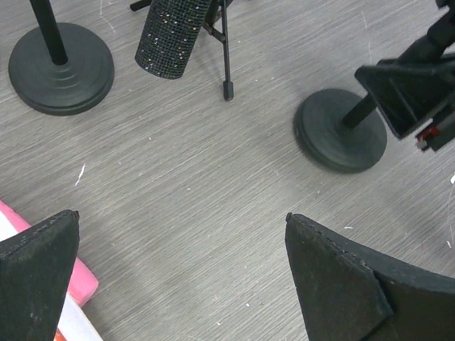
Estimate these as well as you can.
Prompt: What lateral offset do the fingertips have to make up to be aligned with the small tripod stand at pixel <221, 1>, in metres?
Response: That's 0.039 m right.

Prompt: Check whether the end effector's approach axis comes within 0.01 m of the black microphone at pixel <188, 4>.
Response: no

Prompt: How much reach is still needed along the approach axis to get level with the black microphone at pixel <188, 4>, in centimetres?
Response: Looks like 15.1 cm.

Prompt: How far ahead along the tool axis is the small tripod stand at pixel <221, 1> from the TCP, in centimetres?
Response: I'd say 29.5 cm.

